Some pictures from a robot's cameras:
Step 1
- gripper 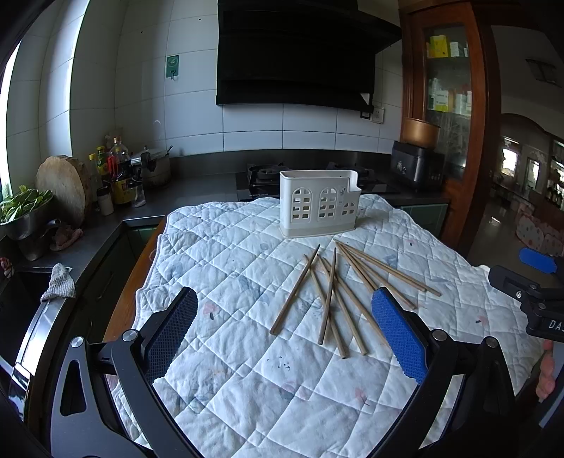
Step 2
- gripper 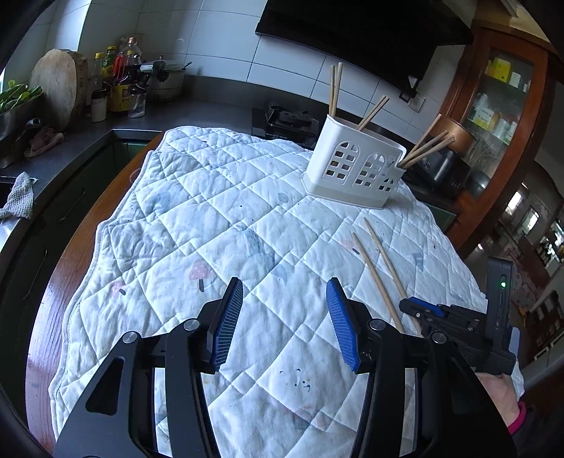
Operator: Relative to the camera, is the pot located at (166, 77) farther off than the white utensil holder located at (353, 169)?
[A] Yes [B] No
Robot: [A] Yes
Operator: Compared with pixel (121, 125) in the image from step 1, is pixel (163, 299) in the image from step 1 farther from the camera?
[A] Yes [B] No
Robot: [B] No
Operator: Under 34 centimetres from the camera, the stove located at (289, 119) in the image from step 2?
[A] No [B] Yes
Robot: [A] No
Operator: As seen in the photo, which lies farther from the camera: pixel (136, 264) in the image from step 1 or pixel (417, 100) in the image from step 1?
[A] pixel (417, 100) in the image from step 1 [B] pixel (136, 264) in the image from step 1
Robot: [A] pixel (417, 100) in the image from step 1
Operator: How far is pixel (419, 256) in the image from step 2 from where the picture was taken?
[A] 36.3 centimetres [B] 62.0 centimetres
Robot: [A] 36.3 centimetres
